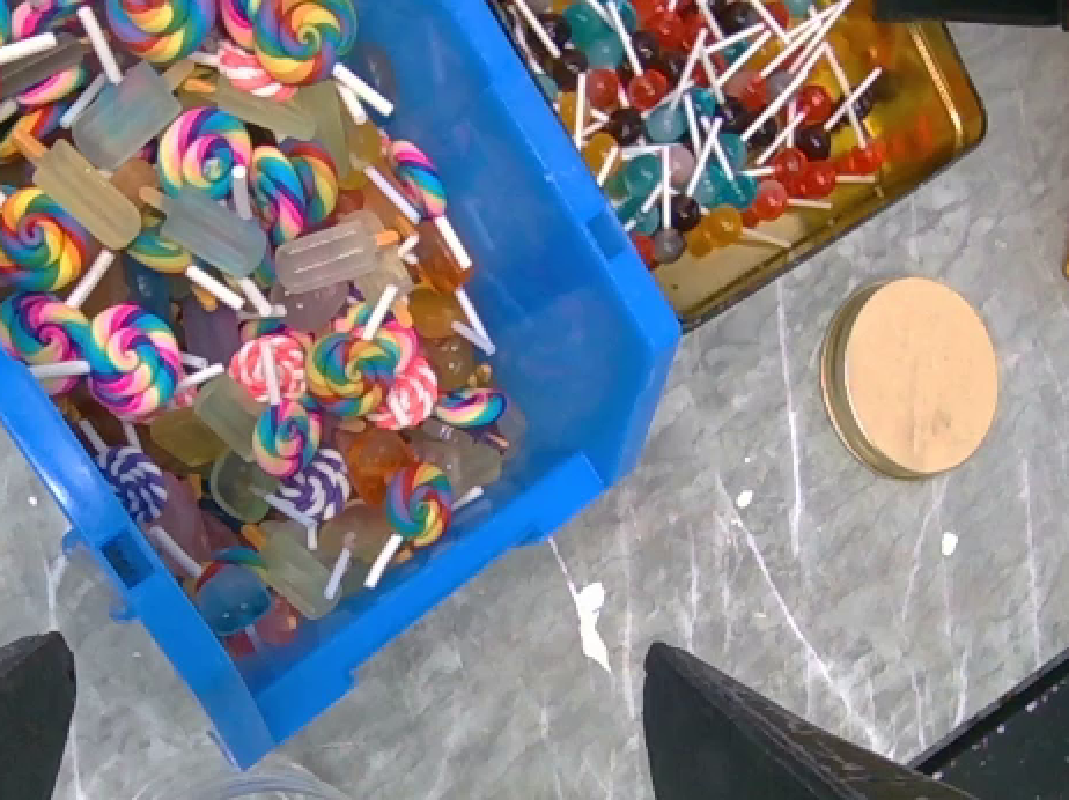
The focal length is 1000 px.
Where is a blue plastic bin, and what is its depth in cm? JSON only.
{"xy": [577, 310], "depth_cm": 26.9}
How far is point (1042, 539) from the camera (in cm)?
44.4
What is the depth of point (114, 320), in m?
0.251
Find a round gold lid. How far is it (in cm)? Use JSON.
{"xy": [910, 350], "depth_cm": 40.9}
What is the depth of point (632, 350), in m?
0.259
